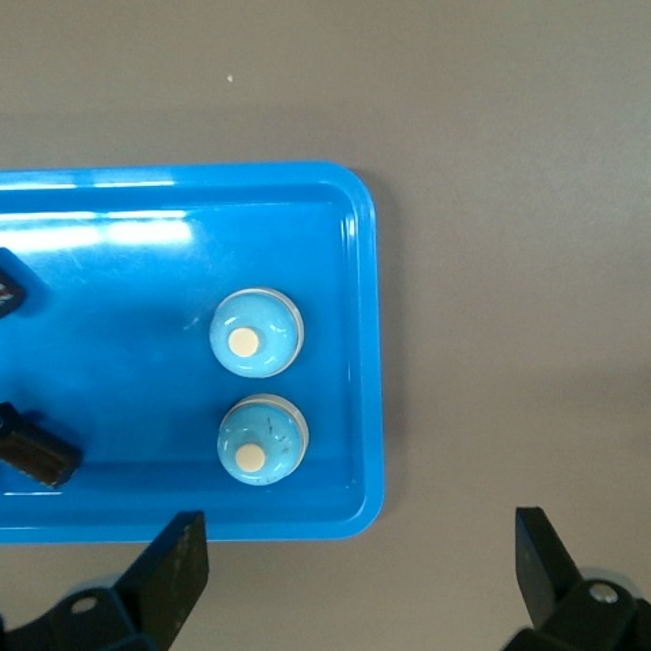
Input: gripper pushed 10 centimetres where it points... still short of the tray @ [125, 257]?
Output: Yes
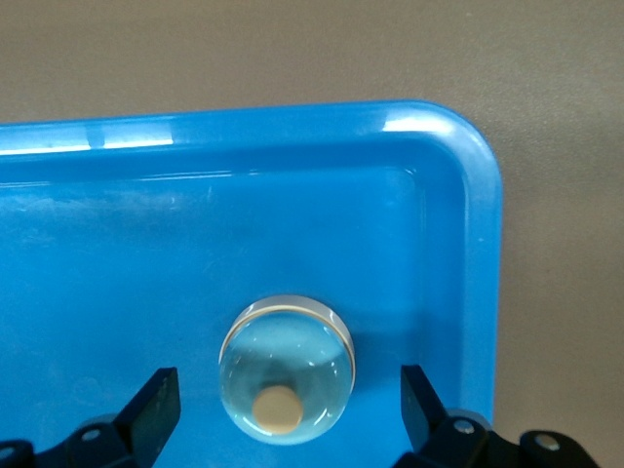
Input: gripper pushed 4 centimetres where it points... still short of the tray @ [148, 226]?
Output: No
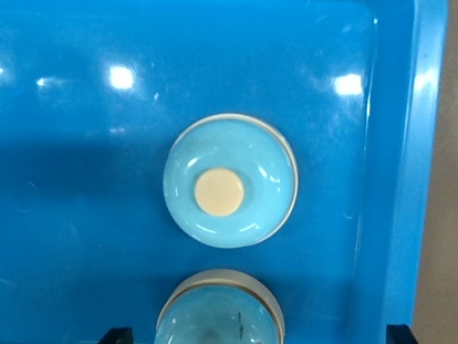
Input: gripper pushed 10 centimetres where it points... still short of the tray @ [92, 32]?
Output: No
